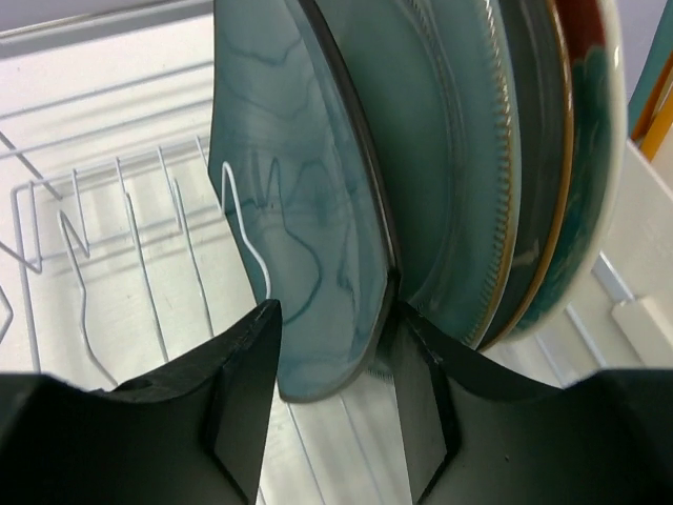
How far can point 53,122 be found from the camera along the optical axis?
340mm

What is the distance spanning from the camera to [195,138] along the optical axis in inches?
13.35

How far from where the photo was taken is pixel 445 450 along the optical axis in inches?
2.86

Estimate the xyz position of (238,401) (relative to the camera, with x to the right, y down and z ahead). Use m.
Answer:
(-0.021, 0.033, 0.091)

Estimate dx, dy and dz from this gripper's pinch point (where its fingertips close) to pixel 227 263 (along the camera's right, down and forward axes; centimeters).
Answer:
(-7.5, -1.2, 14.8)

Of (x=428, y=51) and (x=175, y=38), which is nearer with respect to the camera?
(x=428, y=51)

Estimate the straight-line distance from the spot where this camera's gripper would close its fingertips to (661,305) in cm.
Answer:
13.9

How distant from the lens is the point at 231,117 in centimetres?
20.0

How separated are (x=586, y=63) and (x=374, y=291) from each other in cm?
8.4

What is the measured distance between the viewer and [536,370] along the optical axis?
0.877 ft

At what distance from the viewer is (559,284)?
0.461ft

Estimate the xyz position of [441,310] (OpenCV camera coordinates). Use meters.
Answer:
(0.037, 0.021, 0.142)

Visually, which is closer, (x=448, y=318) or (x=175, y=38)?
(x=448, y=318)

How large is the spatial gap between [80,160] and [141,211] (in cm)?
7.3

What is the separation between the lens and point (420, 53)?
12.3 centimetres

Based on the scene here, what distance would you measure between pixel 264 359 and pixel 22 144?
0.331 m

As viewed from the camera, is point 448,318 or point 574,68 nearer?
point 574,68

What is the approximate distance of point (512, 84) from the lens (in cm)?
9.8

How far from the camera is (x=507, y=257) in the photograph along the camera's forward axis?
0.366 ft

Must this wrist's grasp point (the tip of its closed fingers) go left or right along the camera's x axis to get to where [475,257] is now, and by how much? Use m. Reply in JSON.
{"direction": "right", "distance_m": 0.042}

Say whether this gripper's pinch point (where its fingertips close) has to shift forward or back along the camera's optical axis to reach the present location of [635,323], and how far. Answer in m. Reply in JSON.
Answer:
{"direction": "forward", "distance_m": 0.036}

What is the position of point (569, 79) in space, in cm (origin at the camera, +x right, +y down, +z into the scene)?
(6.2, -4.5, 10.8)

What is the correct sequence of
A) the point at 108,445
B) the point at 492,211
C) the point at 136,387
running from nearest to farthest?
1. the point at 108,445
2. the point at 136,387
3. the point at 492,211

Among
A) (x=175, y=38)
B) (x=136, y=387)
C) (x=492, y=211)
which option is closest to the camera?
(x=136, y=387)

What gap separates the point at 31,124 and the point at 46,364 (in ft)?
0.665

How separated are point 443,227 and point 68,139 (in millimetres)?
329

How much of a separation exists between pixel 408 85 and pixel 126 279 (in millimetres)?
242
